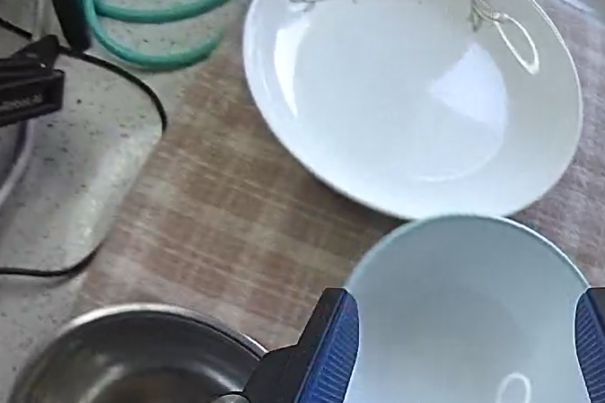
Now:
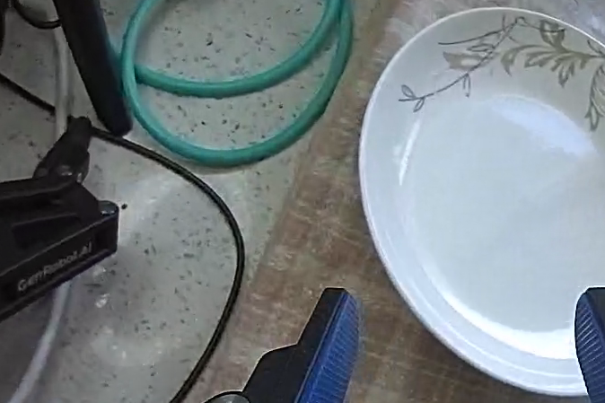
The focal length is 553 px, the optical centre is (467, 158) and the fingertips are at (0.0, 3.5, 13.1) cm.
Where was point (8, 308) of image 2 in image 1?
out of view
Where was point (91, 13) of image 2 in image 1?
out of view
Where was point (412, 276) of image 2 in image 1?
[295, 135]
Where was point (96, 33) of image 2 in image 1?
out of view
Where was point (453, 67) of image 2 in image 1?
out of view
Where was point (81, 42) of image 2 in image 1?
out of view
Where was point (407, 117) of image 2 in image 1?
[296, 13]
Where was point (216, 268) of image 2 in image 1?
[145, 143]
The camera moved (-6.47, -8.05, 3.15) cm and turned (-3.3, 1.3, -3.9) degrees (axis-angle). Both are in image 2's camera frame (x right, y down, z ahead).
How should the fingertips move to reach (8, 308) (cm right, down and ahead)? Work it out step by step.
Match in image 1: out of view, so can't triangulate
Depth by eye ≈ 12.0 cm
Right of the camera ≈ -13.9 cm
Down from the camera ≈ 4.6 cm
Offset = (right, down, depth) - fingertips = (-13.9, 4.6, 12.0) - (0.0, 3.5, 13.1) = (-13.9, 1.1, -1.1) cm
Would closing now pinch that exact spot? no
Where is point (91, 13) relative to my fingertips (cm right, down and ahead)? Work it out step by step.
Match in image 1: out of view, so can't triangulate
Depth by eye ≈ 17.0 cm
Right of the camera ≈ -14.3 cm
Down from the camera ≈ -5.5 cm
Offset = (right, down, depth) - fingertips = (-14.3, -5.5, 17.0) - (0.0, 3.5, 13.1) = (-14.3, -9.0, 3.9) cm
Would closing now pinch that exact spot? no
